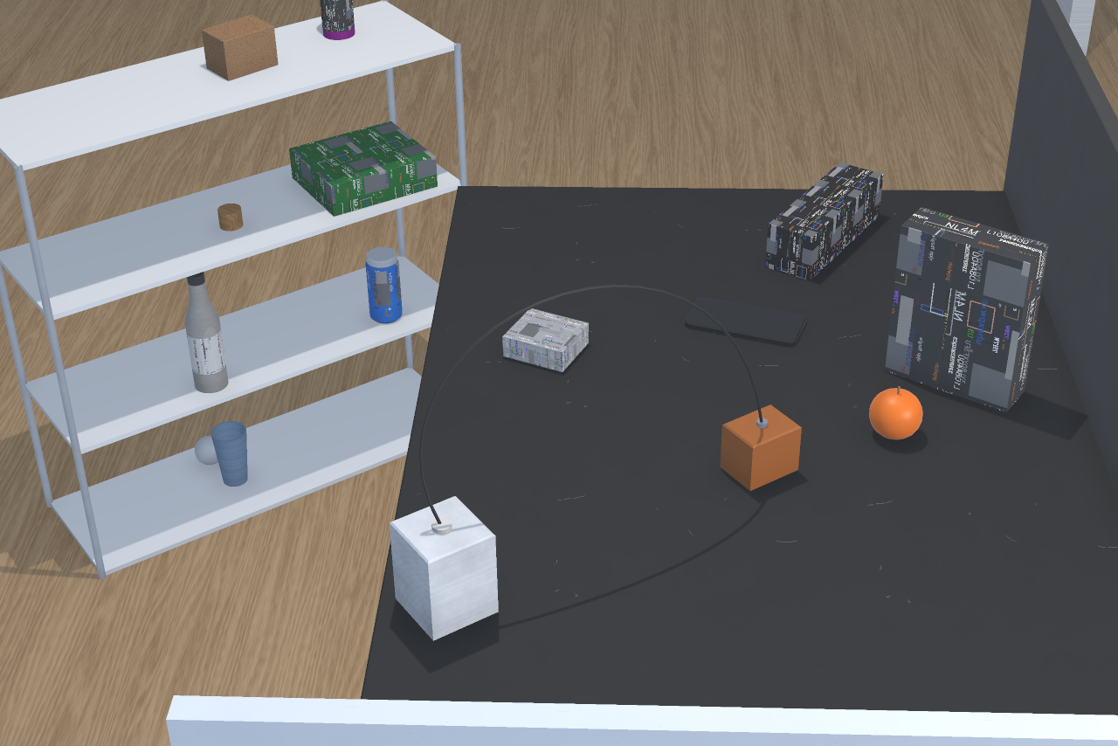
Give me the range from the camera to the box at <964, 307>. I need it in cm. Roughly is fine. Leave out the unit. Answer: 205
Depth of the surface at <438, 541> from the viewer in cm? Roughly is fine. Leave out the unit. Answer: 174
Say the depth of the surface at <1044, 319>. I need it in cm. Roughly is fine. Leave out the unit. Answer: 226
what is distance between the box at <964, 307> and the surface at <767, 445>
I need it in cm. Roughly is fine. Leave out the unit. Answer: 31
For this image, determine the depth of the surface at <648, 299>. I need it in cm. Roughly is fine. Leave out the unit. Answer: 232
